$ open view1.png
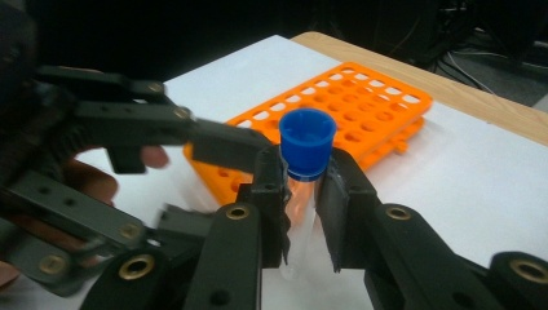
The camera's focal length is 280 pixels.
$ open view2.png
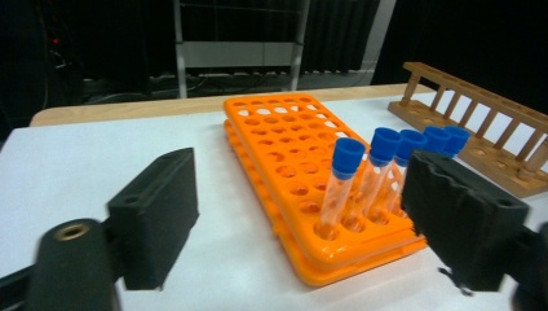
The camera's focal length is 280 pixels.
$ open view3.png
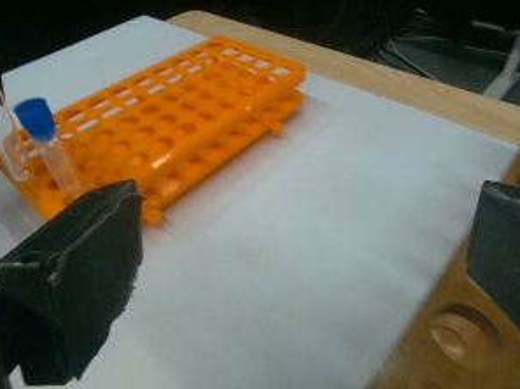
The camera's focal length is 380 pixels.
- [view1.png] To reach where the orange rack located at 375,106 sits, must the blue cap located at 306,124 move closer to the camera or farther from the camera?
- Farther
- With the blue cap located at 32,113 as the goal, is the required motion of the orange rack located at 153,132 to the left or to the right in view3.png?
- Left
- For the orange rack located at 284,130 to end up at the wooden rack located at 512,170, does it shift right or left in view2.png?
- Right
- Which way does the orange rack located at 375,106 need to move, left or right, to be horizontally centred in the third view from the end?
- Left
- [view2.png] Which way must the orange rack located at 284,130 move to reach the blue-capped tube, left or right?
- Right
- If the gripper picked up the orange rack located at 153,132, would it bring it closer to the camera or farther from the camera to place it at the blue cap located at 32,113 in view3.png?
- Closer
